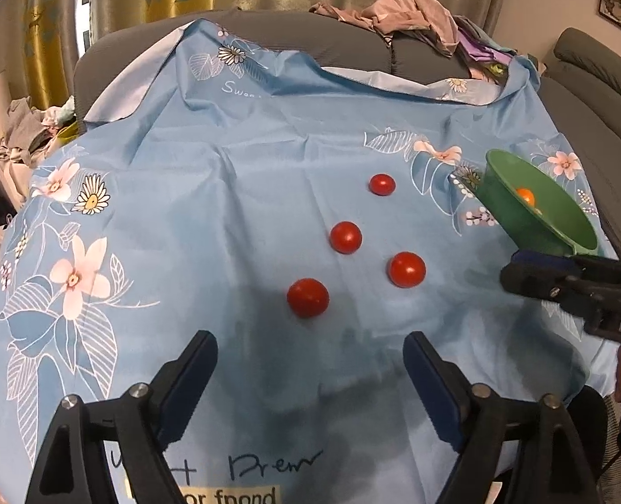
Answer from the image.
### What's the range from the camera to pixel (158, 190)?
25.2 cm.

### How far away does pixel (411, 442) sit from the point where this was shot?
13.0 cm.

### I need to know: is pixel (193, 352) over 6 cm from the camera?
Yes.

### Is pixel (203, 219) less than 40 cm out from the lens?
Yes.

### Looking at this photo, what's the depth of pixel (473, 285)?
22.8 cm.

